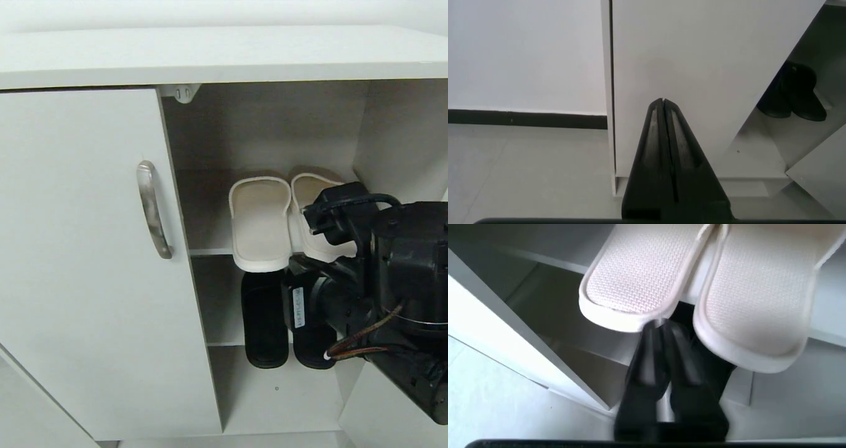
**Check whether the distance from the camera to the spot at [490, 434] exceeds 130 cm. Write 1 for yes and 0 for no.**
0

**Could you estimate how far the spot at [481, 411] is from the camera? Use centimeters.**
Around 67.8 cm

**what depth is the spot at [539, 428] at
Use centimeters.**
Around 64.2 cm

